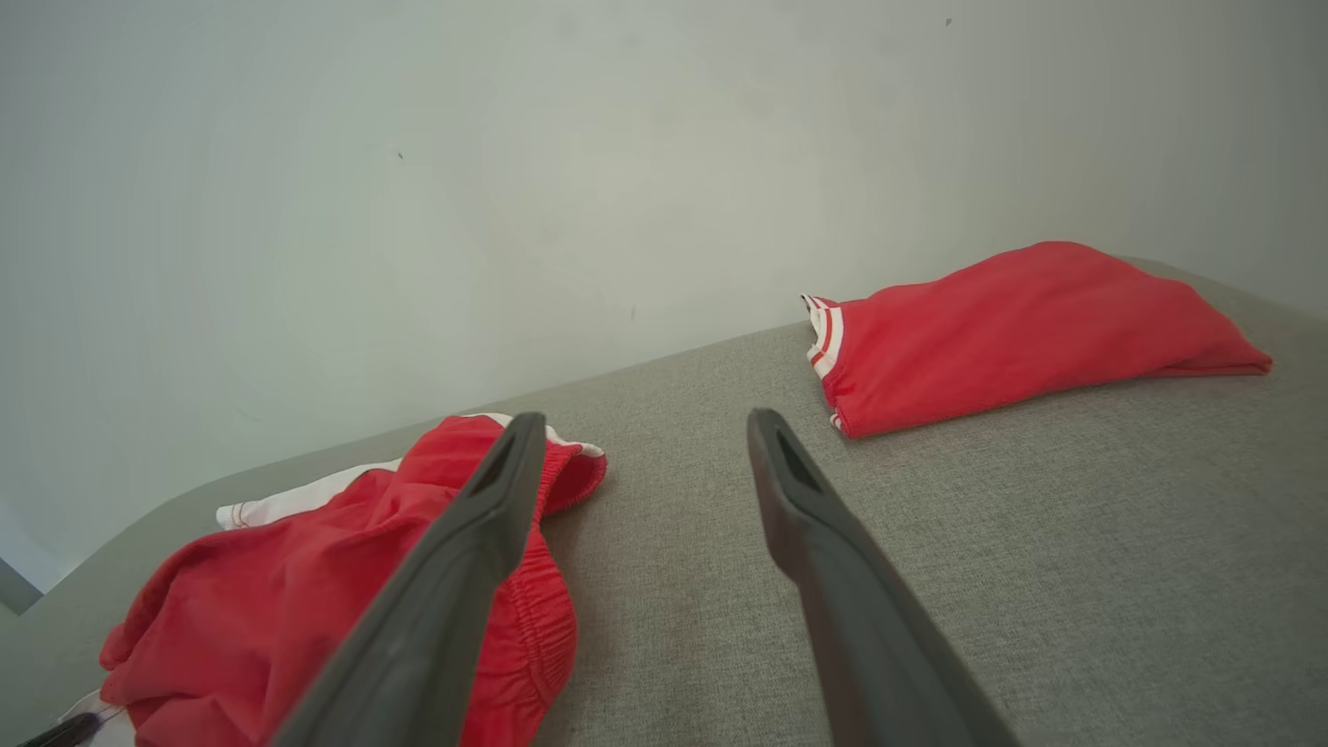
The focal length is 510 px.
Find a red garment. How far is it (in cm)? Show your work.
Location: (1049, 320)
Edges: (812, 362), (1203, 300)
Span in the image = √((1203 − 812)² + (362 − 300)²) = 396 px
Real span ≈ 21.2 cm
Depth = focal length × real span / span in the image = 510 × 21.2 / 396 = 27.3 cm
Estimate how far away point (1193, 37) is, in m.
0.452
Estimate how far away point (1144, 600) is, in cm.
16.3
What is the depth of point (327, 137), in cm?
52.2
